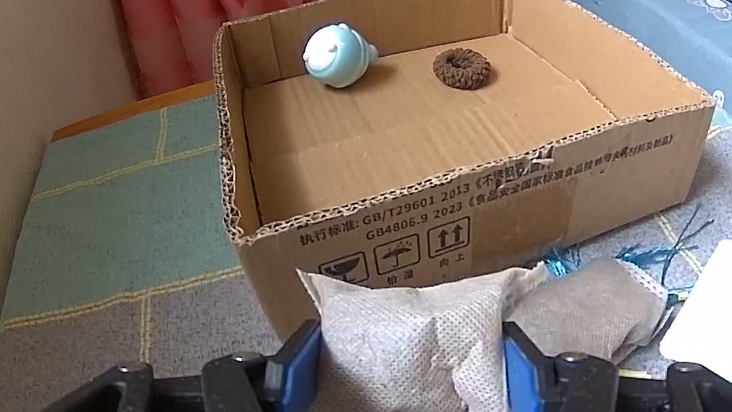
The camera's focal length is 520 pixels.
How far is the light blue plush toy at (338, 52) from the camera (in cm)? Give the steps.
Physical size ≈ 4.5 cm
Opposite edges: (317, 79), (356, 31)
Apparent size = √((356 - 317)² + (79 - 31)²) = 62 px
Distance from the camera = focal length × physical size / apparent size = 520 × 4.5 / 62 = 37.7 cm
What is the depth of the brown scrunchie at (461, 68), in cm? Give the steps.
Physical size ≈ 4.3 cm
Opposite edges: (433, 63), (489, 73)
Apparent size = √((489 - 433)² + (73 - 63)²) = 57 px
Distance from the camera = focal length × physical size / apparent size = 520 × 4.3 / 57 = 39.2 cm
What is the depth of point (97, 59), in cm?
57.6
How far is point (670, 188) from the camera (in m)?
0.274
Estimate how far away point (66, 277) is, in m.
0.276
